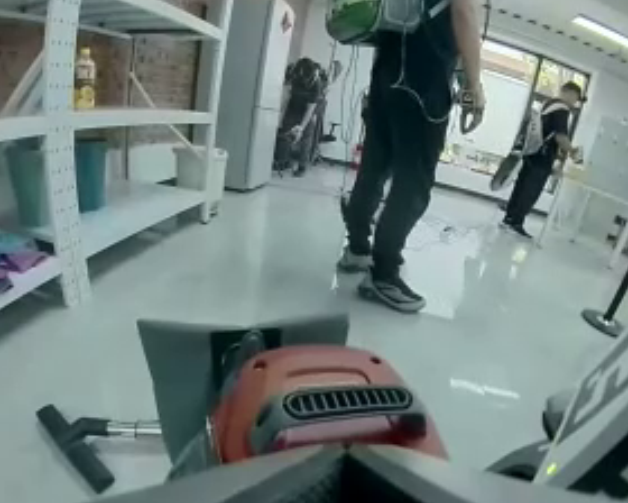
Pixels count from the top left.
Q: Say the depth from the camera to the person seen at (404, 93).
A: 4.0ft
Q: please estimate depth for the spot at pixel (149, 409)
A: 2.3ft
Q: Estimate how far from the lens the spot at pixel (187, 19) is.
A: 4.1ft
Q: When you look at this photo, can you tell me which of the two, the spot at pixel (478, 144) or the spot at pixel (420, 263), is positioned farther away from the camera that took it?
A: the spot at pixel (478, 144)
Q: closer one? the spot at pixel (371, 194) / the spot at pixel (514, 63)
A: the spot at pixel (371, 194)
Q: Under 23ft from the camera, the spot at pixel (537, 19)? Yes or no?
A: yes
